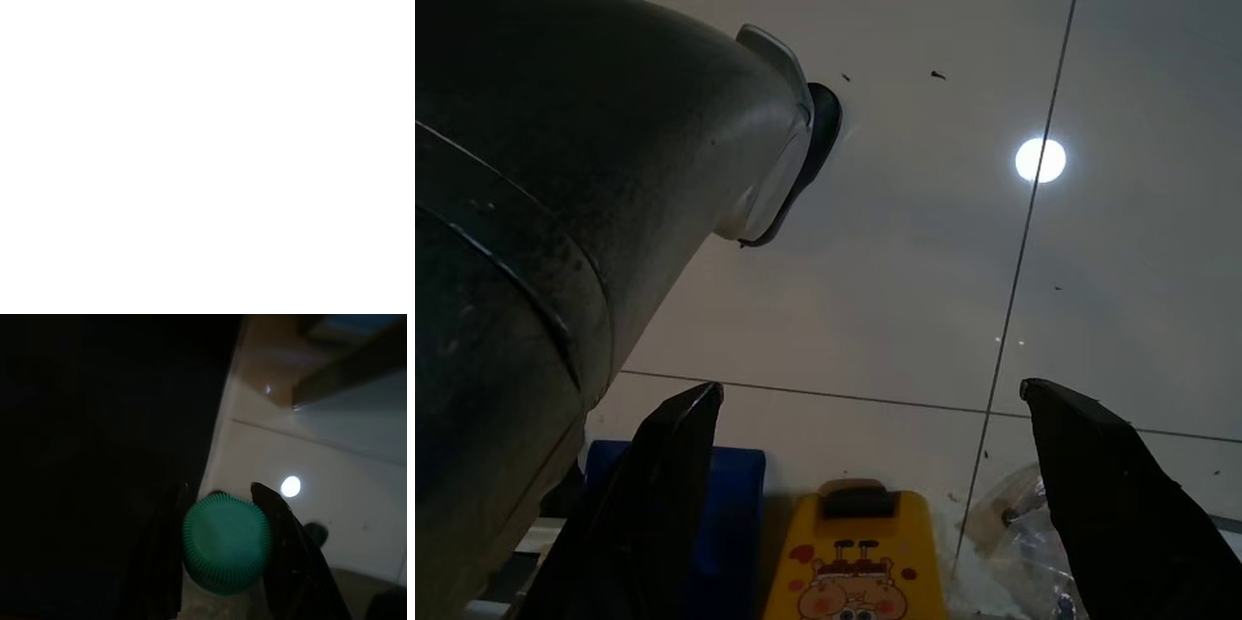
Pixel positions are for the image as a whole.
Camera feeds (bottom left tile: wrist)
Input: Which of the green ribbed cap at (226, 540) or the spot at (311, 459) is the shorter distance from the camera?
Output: Pretty sure it's the green ribbed cap at (226, 540).
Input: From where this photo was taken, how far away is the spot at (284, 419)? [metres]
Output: Looks like 0.644 metres.
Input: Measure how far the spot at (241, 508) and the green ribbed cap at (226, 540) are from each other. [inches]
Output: Estimated: 0.6 inches.
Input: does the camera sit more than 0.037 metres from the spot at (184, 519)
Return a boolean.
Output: True
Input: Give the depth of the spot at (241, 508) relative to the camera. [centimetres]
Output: I'd estimate 8.9 centimetres.
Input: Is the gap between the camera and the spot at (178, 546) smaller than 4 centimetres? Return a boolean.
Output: False
